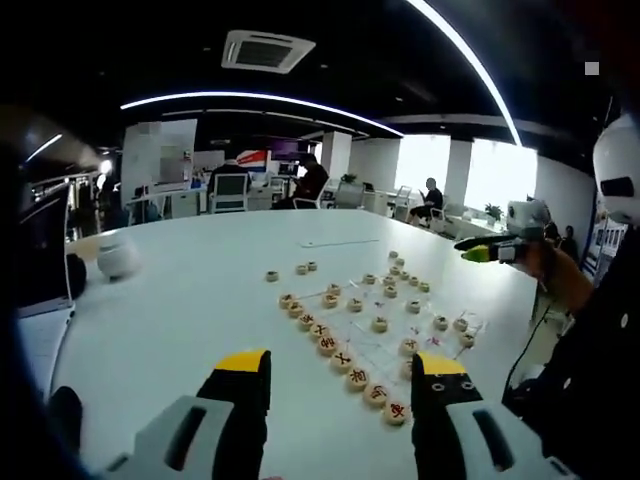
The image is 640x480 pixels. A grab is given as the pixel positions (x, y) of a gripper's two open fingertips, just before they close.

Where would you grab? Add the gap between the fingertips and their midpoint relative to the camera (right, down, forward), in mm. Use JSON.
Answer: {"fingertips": [[365, 322], [393, 329]], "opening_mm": 46, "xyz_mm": [67, 102, 304]}

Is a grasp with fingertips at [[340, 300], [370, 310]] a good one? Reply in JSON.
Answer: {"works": true}

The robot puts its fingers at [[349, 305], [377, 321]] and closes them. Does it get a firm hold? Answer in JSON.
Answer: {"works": false, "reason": "finger_hits_object"}

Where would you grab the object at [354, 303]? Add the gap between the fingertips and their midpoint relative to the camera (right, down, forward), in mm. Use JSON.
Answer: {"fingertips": [[341, 299], [368, 313]], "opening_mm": 57, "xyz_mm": [32, 81, 347]}

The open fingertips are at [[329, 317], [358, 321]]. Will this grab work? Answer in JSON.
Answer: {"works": false, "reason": "misses"}

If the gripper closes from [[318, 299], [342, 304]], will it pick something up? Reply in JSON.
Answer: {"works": true}

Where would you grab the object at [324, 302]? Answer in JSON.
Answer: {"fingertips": [[317, 300], [341, 304]]}

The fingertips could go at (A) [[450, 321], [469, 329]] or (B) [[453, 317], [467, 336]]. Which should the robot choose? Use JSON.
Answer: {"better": "A", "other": "blocked"}

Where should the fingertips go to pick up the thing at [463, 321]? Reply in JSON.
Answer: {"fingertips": [[448, 321], [471, 331]]}

